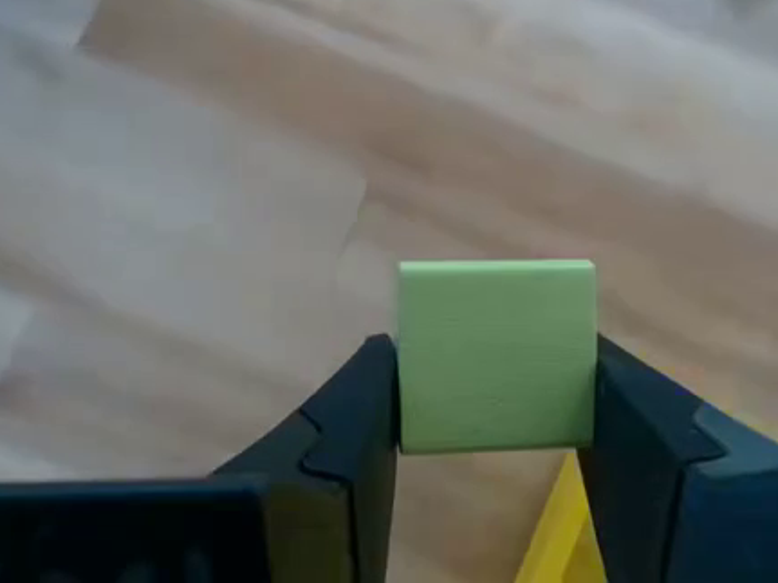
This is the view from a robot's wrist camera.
The light green block at [497, 314] width?
=> I'd say 1.2 in.
What depth would a depth sensor at the camera report for the light green block at [497, 314]?
=> About 3.6 in from the camera.
